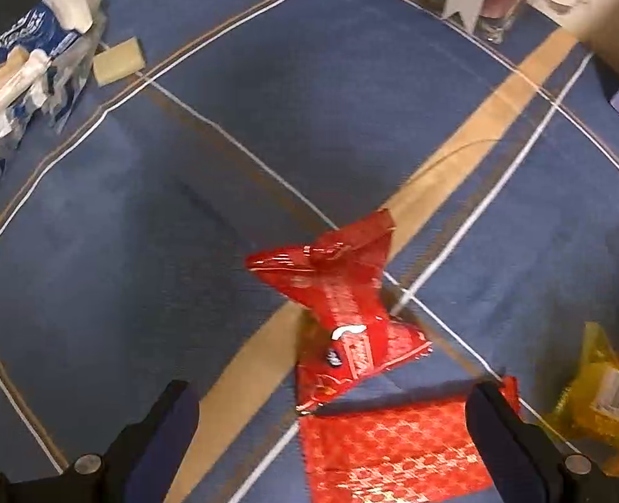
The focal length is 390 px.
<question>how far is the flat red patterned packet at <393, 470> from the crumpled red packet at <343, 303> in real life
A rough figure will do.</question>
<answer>0.09 meters.</answer>
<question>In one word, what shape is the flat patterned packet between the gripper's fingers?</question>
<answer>Rectangular</answer>
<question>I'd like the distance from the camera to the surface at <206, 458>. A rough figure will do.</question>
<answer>0.17 meters.</answer>
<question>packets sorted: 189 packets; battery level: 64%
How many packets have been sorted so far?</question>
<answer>189 packets</answer>
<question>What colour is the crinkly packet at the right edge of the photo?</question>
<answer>It is yellow.</answer>
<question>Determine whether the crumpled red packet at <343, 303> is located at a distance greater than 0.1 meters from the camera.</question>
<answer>Yes.</answer>
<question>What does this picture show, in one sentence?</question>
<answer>A gripper reaches over a blue cloth with tan and white stripes, where shiny red packets and a few other small items are lying.</answer>
